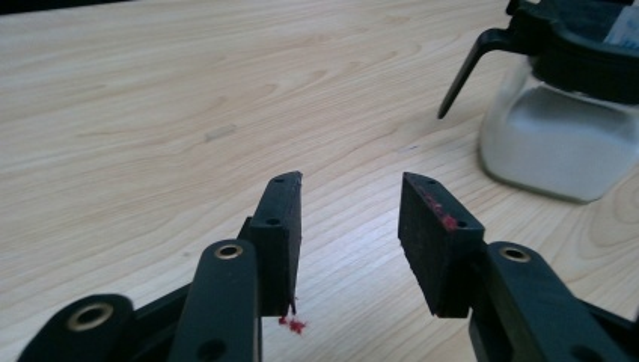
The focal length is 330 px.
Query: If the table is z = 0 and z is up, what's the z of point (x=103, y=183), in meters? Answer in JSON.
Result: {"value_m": 0.000}
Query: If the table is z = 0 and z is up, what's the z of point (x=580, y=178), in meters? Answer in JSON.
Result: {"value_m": 0.020}
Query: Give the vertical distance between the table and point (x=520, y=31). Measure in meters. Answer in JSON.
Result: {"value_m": 0.081}
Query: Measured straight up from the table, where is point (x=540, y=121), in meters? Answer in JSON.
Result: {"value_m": 0.045}
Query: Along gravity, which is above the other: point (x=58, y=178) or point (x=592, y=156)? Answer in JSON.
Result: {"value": "point (x=592, y=156)"}
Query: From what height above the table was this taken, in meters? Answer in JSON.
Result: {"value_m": 0.141}
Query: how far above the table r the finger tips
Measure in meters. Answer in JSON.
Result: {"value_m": 0.054}
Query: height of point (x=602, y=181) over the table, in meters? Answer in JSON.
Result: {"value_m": 0.022}
